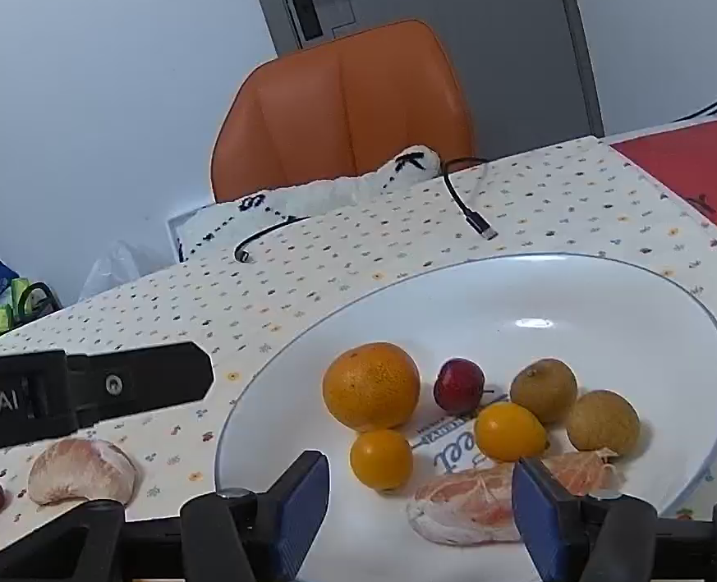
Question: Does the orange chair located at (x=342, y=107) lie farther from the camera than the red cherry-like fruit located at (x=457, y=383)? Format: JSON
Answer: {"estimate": true}

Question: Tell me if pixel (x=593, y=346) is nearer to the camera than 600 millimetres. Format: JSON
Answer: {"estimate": true}

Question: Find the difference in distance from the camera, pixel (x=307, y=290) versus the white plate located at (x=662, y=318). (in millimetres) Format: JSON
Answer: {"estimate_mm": 226}

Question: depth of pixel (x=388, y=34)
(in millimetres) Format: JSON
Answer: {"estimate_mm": 950}

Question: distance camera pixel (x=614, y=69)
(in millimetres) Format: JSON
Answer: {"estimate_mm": 1526}

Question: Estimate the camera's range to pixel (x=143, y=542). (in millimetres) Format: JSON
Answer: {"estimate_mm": 84}

